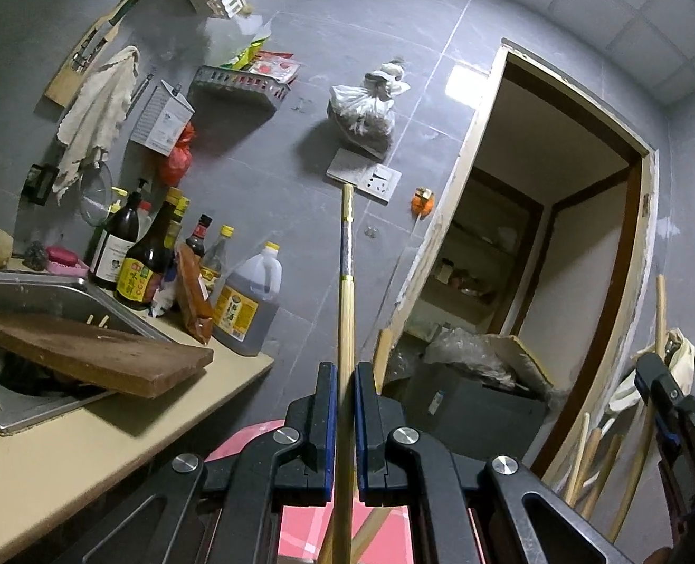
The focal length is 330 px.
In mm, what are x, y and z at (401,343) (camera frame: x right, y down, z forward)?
(335, 381, 1972)

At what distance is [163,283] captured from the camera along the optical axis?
2.023ft

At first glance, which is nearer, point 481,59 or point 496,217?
point 481,59

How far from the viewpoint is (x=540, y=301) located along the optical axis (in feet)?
5.45

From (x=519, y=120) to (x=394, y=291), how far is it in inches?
54.87

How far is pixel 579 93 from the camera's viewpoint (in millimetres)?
780

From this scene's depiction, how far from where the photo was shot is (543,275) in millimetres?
1734

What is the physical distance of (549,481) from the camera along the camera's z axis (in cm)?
72.4

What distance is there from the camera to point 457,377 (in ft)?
3.71

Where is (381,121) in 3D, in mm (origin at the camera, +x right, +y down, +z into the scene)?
(82, -379, 695)

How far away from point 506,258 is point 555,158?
2.517ft

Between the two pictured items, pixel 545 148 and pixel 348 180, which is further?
pixel 545 148

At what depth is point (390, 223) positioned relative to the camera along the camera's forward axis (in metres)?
0.77

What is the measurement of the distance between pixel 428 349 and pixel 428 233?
79.1 centimetres

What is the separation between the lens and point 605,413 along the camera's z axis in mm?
663

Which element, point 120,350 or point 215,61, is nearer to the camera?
point 120,350

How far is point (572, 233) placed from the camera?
1529 millimetres

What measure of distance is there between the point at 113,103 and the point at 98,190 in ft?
0.69

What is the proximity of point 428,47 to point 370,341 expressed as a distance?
2.931 ft

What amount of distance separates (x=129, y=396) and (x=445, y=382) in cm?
113.3

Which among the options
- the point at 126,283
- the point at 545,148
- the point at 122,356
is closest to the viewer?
the point at 122,356

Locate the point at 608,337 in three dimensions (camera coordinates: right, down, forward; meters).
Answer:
(0.850, 0.172, 0.787)

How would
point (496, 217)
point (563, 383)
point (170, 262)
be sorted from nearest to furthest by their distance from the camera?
point (170, 262)
point (563, 383)
point (496, 217)
